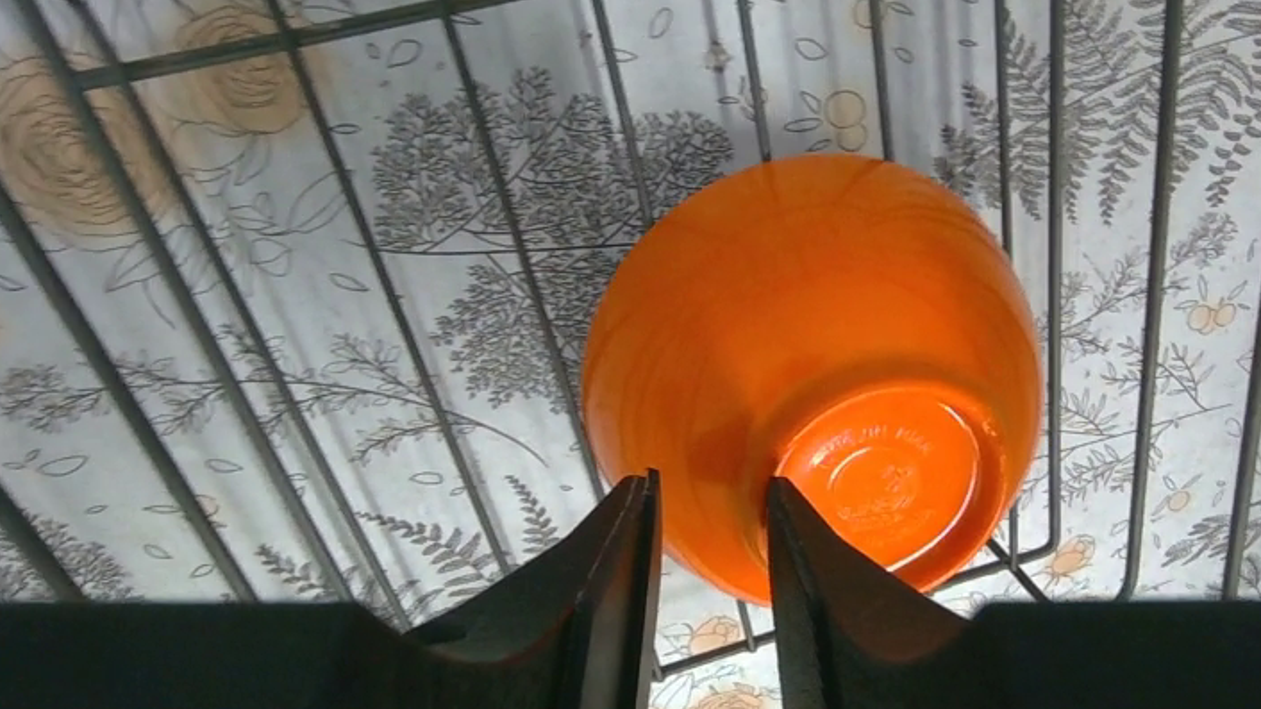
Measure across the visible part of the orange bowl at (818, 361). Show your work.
Physical span ≈ 10.1 cm
Edges: (583, 395), (1039, 359)
Span in pixels = √((1039 − 583)² + (395 − 359)²) = 457 px
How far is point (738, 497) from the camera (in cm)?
14.8
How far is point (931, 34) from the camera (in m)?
0.199
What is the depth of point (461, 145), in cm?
18.5
